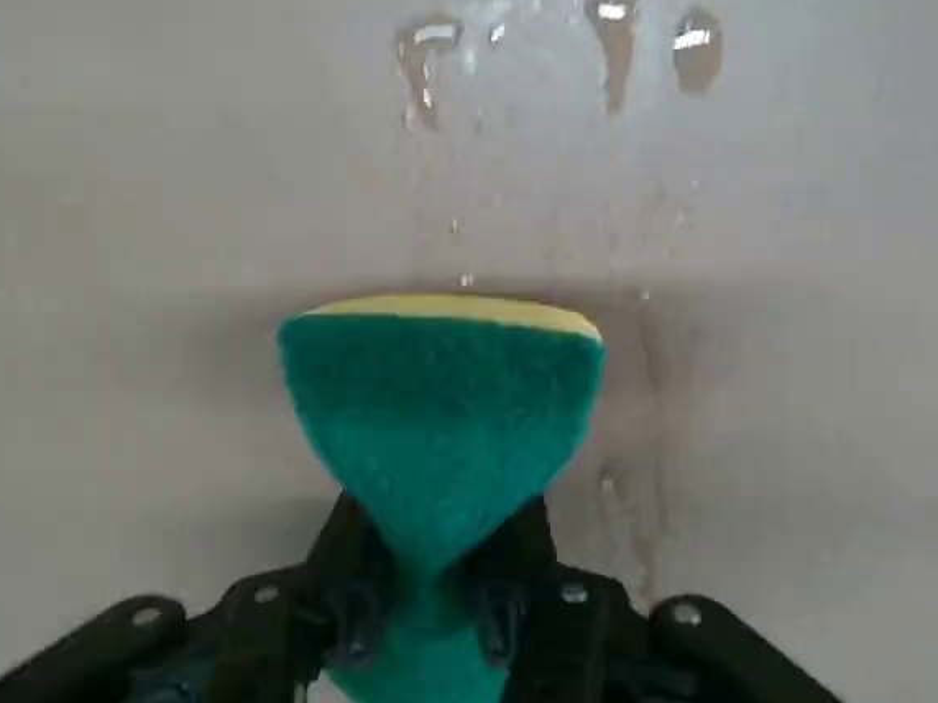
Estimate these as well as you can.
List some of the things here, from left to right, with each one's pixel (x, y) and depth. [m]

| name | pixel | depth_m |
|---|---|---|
| brown liquid droplet | [439, 33] | 0.154 |
| brown liquid droplet | [698, 36] | 0.149 |

